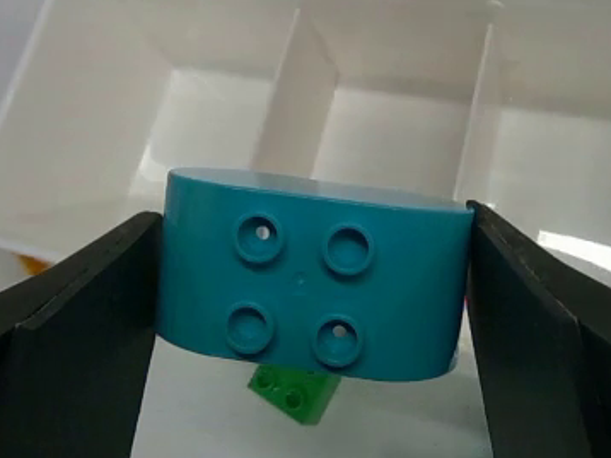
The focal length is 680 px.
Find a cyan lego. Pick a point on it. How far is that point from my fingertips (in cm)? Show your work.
Where the fingertips would meet: at (314, 224), depth ≈ 14.9 cm
Cyan lego: at (297, 272), depth ≈ 11.7 cm
Ahead = object depth − fingertip depth = 11.7 − 14.9 = -3.2 cm
Right of the fingertips ≈ -0.2 cm
Down from the fingertips ≈ 0.4 cm
Straight-line distance = √(ahead² + right² + down²) = √((-3.2)² + (-0.2)² + 0.4²) = 3.2 cm
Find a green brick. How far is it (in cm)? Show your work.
Pixel: (297, 392)
Edge pixels: (258, 368), (327, 403)
Size in pixels = √((327 − 258)² + (403 − 368)²) = 77 px
True size ≈ 3.3 cm
Distance from the camera = focal length × true size ÷ size in pixels = 680 × 3.3 ÷ 77 = 29.1 cm
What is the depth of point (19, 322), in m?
0.086
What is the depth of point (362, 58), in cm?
33.0
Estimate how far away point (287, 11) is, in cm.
31.3
